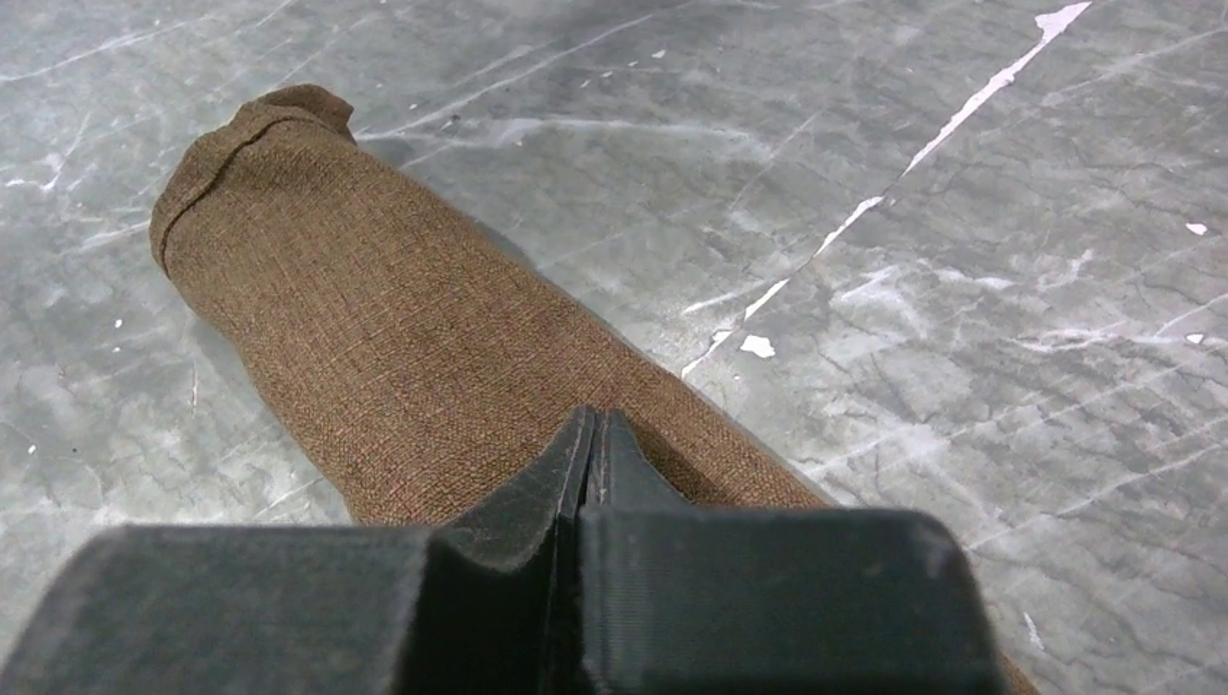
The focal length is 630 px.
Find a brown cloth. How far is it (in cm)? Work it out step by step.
Position in the image: (423, 358)
Edge pixels: (351, 512), (544, 280)
Span in the image = √((544 - 351)² + (512 - 280)²) = 302 px
Actual span ≈ 7.3 cm
Distance = focal length × actual span / span in the image = 630 × 7.3 / 302 = 15.2 cm
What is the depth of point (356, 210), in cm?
16.9
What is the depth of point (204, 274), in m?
0.17
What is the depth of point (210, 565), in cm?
3.2
